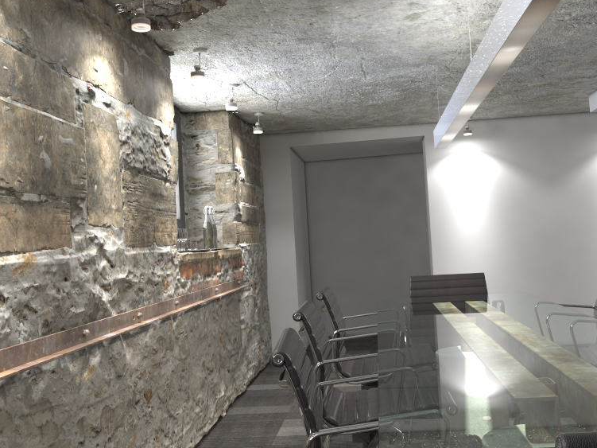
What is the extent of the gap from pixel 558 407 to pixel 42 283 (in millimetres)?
1552

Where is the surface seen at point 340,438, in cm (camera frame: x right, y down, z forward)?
(23, 118, 393)

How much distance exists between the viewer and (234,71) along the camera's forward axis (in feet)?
14.0

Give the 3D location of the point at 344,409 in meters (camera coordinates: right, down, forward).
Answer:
(0.18, 0.73, 2.80)

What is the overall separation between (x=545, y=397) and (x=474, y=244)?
5.09 meters

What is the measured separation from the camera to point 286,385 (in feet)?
5.74

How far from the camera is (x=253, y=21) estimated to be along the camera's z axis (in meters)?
3.32

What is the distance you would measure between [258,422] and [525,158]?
369 cm

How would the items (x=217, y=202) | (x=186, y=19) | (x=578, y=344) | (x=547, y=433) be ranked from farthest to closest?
(x=217, y=202) > (x=186, y=19) > (x=578, y=344) > (x=547, y=433)

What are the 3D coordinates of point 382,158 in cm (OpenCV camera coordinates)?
(97, -75, 804)

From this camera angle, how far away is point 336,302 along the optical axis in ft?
12.9

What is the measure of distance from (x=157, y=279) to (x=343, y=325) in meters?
1.03

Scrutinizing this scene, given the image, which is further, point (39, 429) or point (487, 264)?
point (487, 264)

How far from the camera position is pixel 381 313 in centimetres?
360

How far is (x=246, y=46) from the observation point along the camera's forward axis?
3.75 metres

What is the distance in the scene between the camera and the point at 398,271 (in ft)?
26.2

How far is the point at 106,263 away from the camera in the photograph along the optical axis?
277cm

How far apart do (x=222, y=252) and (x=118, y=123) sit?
72.9 inches

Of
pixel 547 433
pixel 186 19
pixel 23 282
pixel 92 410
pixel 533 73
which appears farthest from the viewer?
pixel 533 73

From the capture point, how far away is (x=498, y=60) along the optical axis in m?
2.19

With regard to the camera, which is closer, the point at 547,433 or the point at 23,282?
the point at 547,433

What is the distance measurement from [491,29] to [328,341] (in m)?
1.50

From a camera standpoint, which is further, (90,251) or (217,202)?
(217,202)
